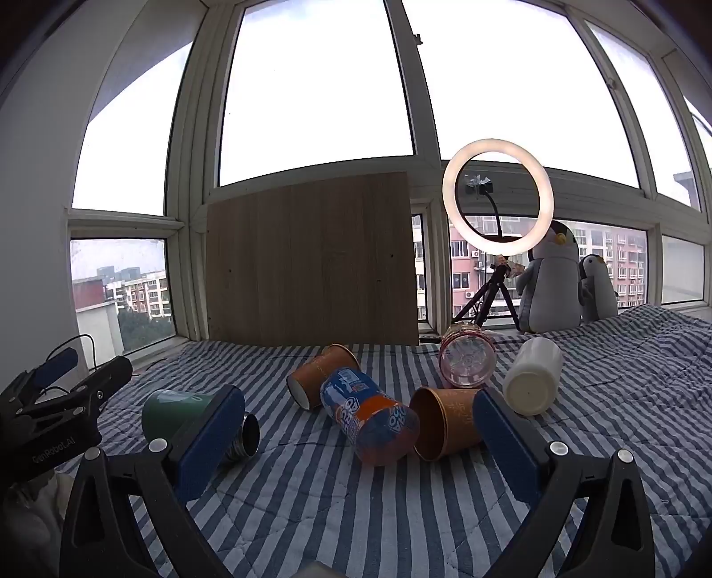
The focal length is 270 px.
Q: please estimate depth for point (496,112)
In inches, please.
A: Roughly 21.8 in.
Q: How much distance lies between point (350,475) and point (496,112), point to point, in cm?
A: Roughly 87.7 cm.
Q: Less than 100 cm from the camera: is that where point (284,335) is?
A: Yes.
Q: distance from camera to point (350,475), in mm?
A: Roughly 218 mm.
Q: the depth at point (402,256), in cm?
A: Roughly 59.1 cm.
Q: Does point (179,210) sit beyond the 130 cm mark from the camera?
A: No.
